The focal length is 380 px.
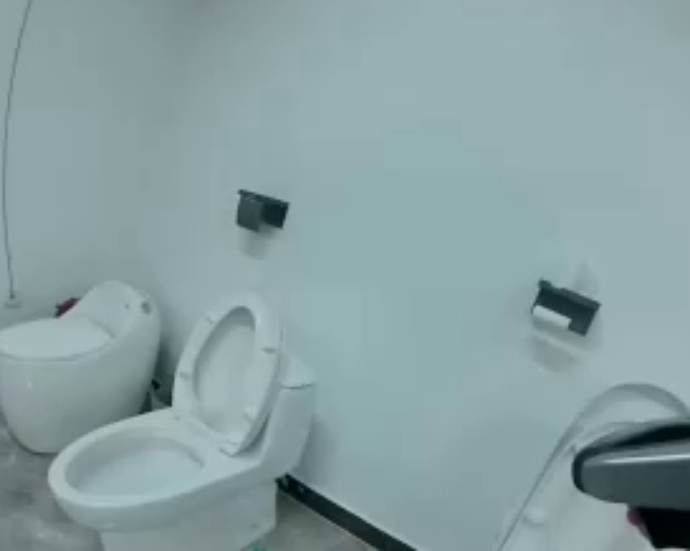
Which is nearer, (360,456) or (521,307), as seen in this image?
(521,307)

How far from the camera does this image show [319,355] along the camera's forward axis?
4.621 feet

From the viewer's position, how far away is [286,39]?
1.657m

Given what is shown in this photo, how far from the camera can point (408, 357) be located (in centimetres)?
120.6

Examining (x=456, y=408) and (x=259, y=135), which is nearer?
(x=456, y=408)

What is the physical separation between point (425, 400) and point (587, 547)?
66.6 centimetres

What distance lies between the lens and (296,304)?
4.862 feet

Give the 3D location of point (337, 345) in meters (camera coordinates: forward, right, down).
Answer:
(1.365, -0.032, 0.243)

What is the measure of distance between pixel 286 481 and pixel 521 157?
1494 millimetres

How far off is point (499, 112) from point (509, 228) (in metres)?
0.375

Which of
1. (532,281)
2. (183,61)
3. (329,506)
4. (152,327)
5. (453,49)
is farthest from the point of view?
(183,61)

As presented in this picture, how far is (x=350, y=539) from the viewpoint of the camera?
1.240 metres

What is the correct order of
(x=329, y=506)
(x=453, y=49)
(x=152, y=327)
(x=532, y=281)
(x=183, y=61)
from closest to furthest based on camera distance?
(x=532, y=281), (x=453, y=49), (x=329, y=506), (x=152, y=327), (x=183, y=61)

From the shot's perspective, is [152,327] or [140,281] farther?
[140,281]

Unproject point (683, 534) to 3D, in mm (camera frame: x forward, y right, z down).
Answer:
(134, 201, 153)

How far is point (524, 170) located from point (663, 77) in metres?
0.517

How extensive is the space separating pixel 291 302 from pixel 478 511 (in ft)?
3.331

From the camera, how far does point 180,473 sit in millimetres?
1089

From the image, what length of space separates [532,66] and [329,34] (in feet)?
2.714

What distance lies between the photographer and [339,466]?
1334 mm

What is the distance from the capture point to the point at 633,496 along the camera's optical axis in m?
0.126

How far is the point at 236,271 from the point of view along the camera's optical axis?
1.676 meters

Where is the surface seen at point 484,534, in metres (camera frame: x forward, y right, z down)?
(0.992, 0.418, 0.841)
